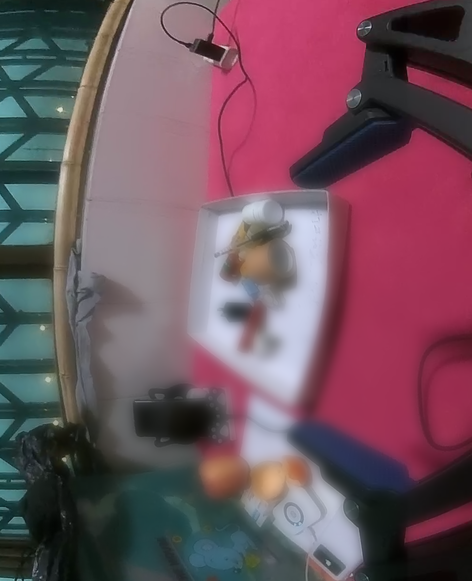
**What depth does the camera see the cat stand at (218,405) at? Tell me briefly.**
It's roughly 47.8 centimeters from the lens.

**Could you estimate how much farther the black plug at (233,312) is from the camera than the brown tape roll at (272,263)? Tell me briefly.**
7.8 centimeters farther.

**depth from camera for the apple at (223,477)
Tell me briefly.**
I'd say 40.4 centimeters.

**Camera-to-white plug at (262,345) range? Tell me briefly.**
About 39.2 centimeters from the camera.

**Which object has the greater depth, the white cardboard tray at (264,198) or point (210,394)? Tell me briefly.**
Point (210,394) is the more distant one.

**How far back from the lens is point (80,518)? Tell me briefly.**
I'd estimate 31.9 centimeters.

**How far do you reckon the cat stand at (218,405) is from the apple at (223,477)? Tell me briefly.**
Estimated: 12.6 centimeters.

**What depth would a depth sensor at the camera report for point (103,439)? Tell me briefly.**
Around 50.9 centimeters.

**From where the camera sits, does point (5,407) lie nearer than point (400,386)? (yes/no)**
No.

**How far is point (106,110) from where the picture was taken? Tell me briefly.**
About 47.3 centimeters from the camera.

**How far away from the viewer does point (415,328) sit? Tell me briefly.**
24.3 centimeters from the camera.

